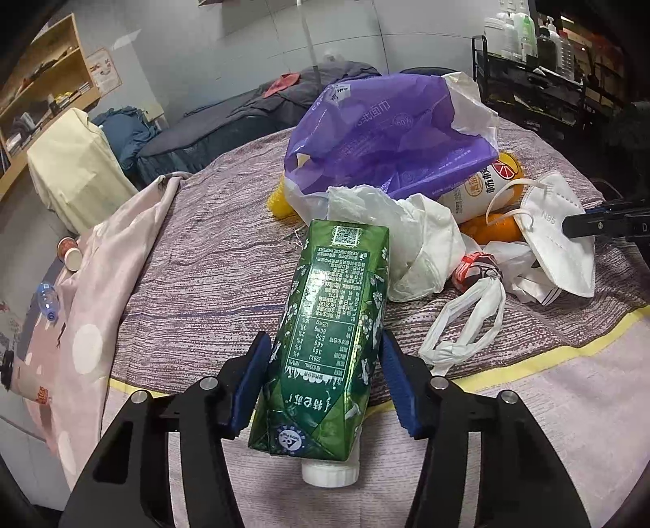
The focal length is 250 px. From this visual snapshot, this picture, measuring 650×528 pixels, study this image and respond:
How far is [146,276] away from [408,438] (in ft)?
1.222

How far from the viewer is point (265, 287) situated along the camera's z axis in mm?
211

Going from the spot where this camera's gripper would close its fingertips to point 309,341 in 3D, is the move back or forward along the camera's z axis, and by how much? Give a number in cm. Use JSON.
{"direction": "back", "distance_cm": 2.8}

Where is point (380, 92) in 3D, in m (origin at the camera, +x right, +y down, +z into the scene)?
(0.038, -0.128, 0.140)

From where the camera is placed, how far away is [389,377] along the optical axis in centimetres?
9.4

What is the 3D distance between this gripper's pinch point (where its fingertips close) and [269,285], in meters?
0.097

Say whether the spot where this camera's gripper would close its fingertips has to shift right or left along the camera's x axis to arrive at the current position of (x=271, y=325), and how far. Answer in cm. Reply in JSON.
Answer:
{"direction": "left", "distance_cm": 4.2}

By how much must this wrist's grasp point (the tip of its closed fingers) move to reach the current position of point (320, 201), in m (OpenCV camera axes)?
(-0.004, -0.080, 0.025)

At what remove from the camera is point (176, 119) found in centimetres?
185.0

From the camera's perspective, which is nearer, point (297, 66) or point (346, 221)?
point (346, 221)

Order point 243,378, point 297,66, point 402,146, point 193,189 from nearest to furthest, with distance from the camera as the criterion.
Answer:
1. point 243,378
2. point 402,146
3. point 193,189
4. point 297,66

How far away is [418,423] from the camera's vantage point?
0.062 metres

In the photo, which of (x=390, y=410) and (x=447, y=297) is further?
(x=447, y=297)

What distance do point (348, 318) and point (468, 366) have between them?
8.3cm

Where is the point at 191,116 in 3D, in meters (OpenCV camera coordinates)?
(-1.025, -1.181, 1.413)

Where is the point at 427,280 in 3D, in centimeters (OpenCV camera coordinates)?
(6.4, 0.5, 14.7)

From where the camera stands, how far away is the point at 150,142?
132.2 cm

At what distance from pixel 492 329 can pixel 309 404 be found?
0.098 m

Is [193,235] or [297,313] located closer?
[297,313]

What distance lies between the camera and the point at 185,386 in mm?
165

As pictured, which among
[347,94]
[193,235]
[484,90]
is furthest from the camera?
[484,90]

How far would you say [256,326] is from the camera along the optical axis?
18.8 centimetres

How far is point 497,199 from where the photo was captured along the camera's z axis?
0.179 metres

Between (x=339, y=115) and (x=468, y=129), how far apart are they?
0.093 meters

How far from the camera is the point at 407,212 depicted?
0.136 meters

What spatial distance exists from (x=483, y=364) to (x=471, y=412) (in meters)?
0.071

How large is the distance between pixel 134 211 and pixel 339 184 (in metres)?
0.487
